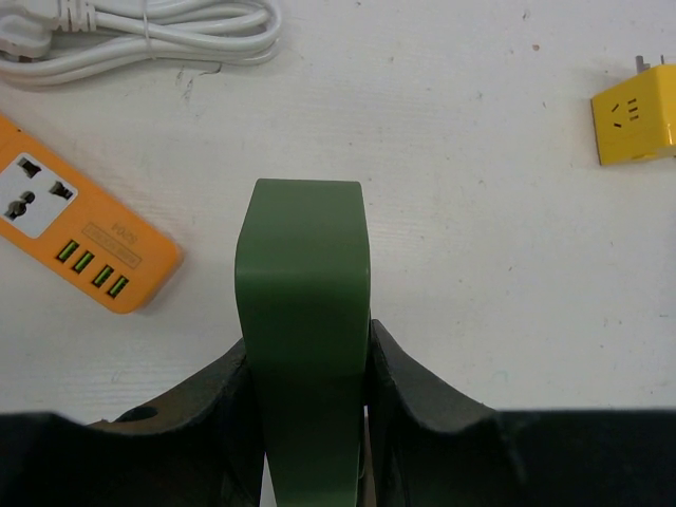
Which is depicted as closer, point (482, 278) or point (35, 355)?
point (35, 355)

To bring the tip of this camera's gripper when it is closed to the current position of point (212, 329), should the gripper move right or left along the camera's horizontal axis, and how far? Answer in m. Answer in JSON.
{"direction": "left", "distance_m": 0.076}

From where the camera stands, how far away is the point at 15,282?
0.771 feet

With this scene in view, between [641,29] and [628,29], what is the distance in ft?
0.046

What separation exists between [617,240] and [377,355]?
0.327 m

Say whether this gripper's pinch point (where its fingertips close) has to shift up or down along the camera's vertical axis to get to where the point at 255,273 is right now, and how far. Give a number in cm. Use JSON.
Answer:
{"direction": "up", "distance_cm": 2.1}

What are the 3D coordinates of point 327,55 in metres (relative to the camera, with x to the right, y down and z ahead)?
(-0.012, -0.141, 0.287)

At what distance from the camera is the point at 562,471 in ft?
0.101

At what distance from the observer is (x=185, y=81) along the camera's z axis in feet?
0.862

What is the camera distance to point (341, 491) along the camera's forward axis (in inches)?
5.50

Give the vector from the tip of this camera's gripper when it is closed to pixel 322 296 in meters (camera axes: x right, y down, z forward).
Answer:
(0.004, -0.016, -0.064)

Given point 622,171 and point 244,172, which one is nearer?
point 244,172

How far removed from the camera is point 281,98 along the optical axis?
0.912 ft

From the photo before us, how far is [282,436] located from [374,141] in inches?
8.88

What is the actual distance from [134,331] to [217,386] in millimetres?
192

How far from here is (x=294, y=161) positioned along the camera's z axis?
0.279 meters

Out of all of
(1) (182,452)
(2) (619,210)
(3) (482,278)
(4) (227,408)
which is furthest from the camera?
(2) (619,210)

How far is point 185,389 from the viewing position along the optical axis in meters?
0.088

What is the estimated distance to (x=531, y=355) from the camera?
0.320 meters

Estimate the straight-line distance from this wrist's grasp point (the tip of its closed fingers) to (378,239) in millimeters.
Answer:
152

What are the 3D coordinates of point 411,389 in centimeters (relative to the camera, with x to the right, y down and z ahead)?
(1.4, 2.8, 8.6)

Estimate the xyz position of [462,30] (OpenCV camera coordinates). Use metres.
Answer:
(0.091, -0.175, 0.315)

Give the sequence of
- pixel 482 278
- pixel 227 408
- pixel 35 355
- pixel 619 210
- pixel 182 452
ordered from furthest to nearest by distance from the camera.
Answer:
pixel 619 210
pixel 482 278
pixel 35 355
pixel 227 408
pixel 182 452

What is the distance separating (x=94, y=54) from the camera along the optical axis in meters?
0.232

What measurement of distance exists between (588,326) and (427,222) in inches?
6.51

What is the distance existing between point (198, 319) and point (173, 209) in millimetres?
71
